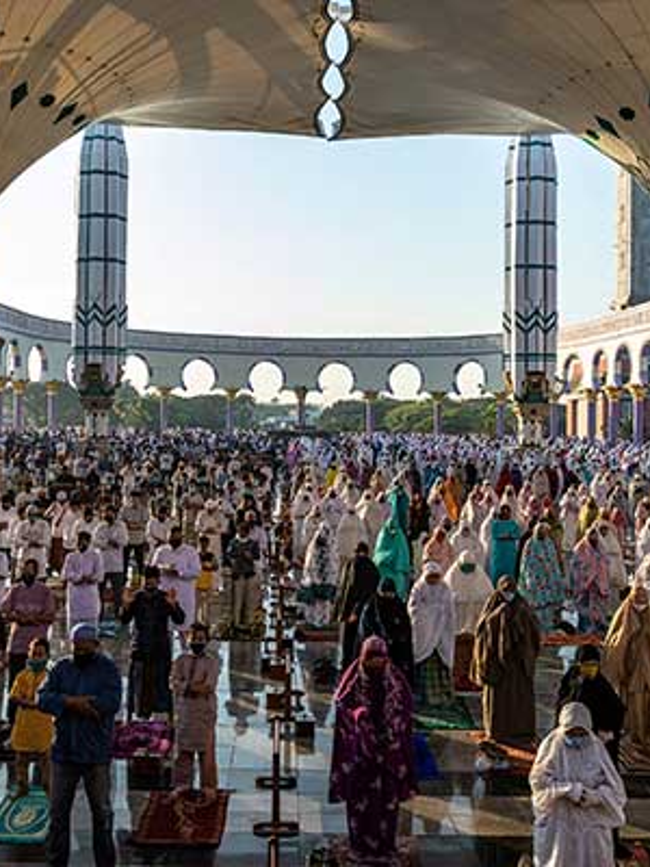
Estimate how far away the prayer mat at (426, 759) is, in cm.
635.9
